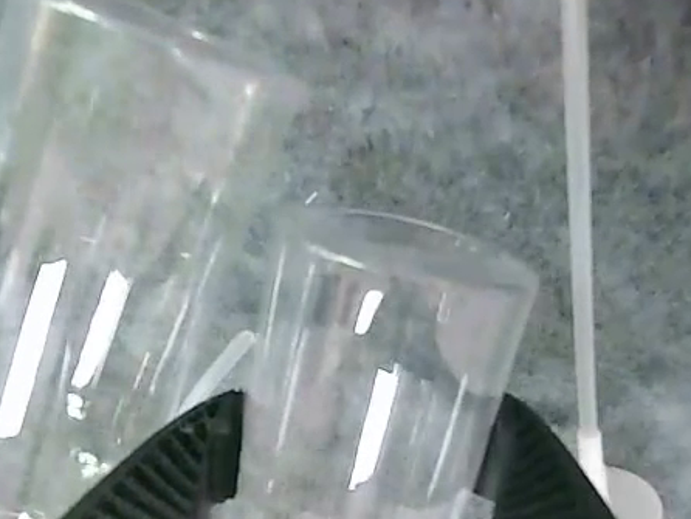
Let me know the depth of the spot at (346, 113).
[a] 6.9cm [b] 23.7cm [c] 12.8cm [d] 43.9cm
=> c
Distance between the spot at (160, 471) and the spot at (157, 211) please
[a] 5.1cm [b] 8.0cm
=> a
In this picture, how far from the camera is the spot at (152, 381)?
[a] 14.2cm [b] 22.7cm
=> a
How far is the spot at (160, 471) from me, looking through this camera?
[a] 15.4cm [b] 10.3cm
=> b
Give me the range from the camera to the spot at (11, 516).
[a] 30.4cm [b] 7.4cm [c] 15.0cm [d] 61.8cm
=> c
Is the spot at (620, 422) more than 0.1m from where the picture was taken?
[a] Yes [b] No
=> a
